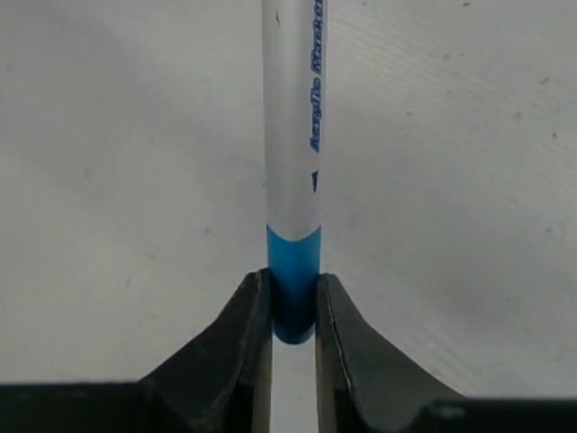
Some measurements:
| camera-nearest of the spot at [48, 268] and the white blue-tipped pen seen at [296, 42] | the white blue-tipped pen seen at [296, 42] |
| camera-nearest of the spot at [432, 172] and the spot at [35, 69] | the spot at [432, 172] |
| camera-nearest of the spot at [432, 338] and the spot at [311, 326] | the spot at [311, 326] |
| camera-nearest of the spot at [237, 107] and the spot at [525, 273] | the spot at [525, 273] |
| true distance the spot at [311, 326] to the white blue-tipped pen seen at [296, 42] | 67 millimeters |
| the spot at [432, 338] ↔ the spot at [237, 107] distance | 149 millimeters |
| the spot at [525, 273] → the spot at [432, 172] length | 60 millimeters |
